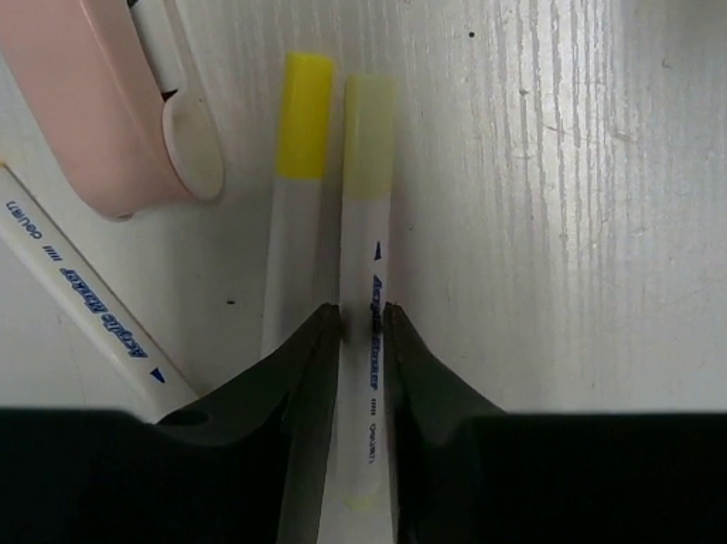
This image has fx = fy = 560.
Prompt: What is the distance between the camera and the pink eraser block seen at [65, 64] in cm?
Response: 11

Prompt: Length of the straight line joining the pale yellow cap seen at [367, 177] and the pink eraser block seen at [65, 64] in cm?
Response: 7

Prompt: What depth would a depth sensor at the camera report for the pale yellow cap seen at [367, 177] in cm?
Response: 14

Prompt: whether the point at [495, 267] is farther from the viewer than the point at [309, 321]
Response: Yes

Prompt: How far away from the viewer does the point at [58, 20] sit in cm?
Response: 11

Prompt: Find the depth of the point at [420, 86]. Give it in cm.
Response: 14

